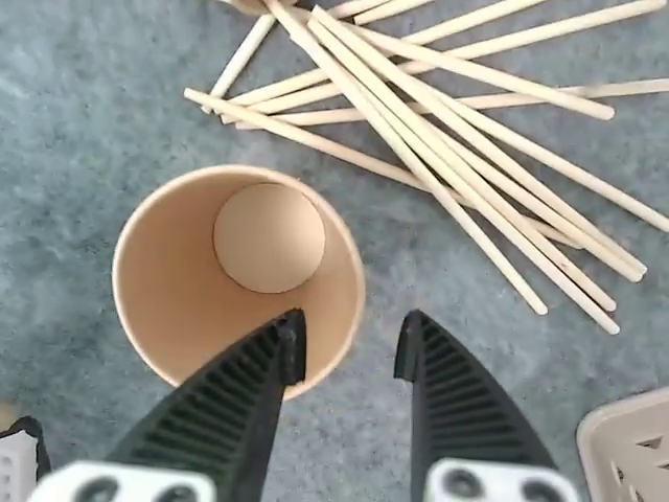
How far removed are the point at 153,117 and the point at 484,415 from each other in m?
0.199

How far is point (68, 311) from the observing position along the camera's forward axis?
0.247 m

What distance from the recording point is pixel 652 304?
9.55 inches

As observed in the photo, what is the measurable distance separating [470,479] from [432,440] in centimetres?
1.3

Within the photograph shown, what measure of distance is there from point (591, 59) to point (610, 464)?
0.640 ft

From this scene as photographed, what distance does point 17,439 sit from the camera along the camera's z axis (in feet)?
0.785

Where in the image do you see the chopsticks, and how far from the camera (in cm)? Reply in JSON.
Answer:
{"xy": [439, 130], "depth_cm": 22.0}

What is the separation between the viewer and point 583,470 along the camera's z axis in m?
0.266

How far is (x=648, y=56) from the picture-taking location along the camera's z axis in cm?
21.5

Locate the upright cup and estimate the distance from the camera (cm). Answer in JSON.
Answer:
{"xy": [189, 272], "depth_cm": 20.5}

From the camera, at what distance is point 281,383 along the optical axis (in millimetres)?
117

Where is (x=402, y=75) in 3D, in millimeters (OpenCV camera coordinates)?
(33, -77, 214)

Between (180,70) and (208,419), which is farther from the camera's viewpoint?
(180,70)

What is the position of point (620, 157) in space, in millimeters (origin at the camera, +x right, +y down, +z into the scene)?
(137, -43, 225)

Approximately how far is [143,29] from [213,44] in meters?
0.033

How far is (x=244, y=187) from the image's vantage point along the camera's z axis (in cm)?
22.5

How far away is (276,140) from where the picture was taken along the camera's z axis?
8.97 inches

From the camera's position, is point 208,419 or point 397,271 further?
point 397,271
